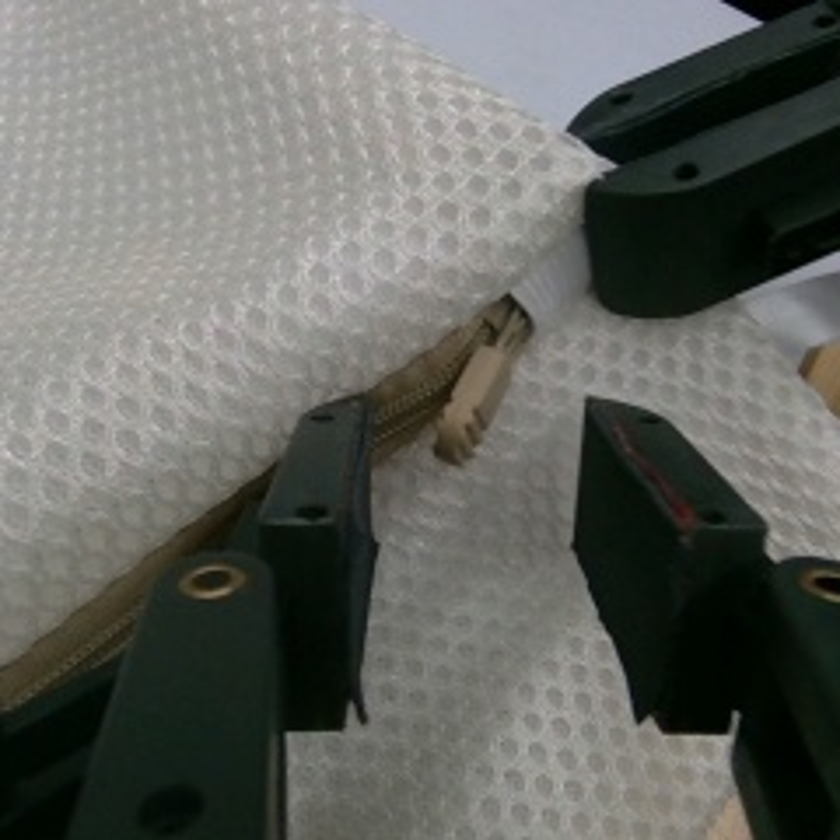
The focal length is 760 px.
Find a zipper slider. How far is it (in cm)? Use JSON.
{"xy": [467, 414], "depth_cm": 10.9}
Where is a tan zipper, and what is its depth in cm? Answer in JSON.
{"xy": [75, 649], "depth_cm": 9.0}
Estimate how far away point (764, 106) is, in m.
0.118
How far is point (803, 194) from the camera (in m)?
0.102
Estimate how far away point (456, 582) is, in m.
0.114
